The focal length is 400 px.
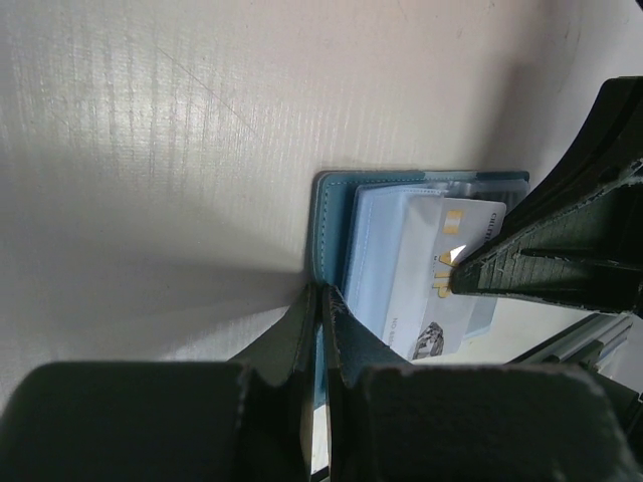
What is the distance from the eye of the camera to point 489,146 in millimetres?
199

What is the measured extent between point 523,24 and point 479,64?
0.037 m

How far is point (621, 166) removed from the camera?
0.157 metres

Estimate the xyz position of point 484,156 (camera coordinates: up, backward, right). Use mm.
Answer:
(46, -199, 81)

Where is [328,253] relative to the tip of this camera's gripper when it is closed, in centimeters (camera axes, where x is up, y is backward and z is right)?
(1.5, 0.1, 0.3)

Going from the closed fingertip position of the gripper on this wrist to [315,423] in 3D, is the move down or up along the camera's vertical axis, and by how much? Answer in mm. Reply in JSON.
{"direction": "down", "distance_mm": 25}

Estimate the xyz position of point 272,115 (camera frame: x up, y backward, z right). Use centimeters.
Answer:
(3.9, -11.8, -1.6)

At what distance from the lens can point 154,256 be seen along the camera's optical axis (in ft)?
0.357

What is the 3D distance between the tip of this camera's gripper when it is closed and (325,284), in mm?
6

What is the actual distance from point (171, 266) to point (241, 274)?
0.024 metres

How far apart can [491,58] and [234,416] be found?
0.635 feet

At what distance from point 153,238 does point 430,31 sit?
0.123m

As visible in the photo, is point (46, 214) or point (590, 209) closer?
point (46, 214)

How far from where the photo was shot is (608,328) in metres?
0.511

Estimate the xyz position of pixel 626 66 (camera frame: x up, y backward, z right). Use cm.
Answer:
(12.8, -27.7, 21.4)

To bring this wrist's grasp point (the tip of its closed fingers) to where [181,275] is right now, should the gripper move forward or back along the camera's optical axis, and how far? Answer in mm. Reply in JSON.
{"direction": "back", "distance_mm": 33}

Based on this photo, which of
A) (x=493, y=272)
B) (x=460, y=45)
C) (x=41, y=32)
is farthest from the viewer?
(x=493, y=272)

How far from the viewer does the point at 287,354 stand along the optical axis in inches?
3.22

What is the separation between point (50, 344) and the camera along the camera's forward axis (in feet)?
0.326

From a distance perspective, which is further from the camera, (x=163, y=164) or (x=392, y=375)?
(x=163, y=164)

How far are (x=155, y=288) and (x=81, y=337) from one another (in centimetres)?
2.2

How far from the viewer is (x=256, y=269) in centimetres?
13.3

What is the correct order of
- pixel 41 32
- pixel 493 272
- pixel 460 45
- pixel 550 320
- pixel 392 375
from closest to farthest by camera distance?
1. pixel 392 375
2. pixel 41 32
3. pixel 460 45
4. pixel 493 272
5. pixel 550 320

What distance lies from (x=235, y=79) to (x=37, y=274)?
7.0 centimetres

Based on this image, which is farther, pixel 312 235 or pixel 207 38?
pixel 312 235

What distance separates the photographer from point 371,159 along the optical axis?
149 mm

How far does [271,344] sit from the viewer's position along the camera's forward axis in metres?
0.088
